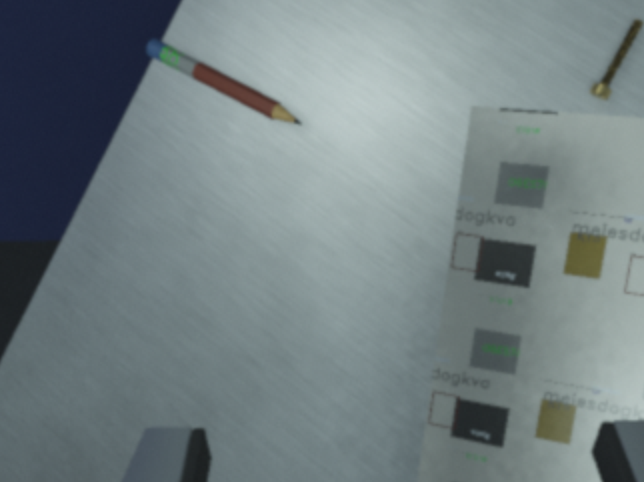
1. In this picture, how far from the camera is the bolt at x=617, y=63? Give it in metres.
0.312 m.
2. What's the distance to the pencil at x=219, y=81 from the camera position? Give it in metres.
0.385 m.
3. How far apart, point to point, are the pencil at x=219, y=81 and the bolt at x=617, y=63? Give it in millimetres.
206 mm.
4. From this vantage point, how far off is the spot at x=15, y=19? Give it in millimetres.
682 mm.
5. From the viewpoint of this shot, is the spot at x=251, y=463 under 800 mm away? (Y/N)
Y.
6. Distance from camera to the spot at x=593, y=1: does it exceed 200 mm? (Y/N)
Y.
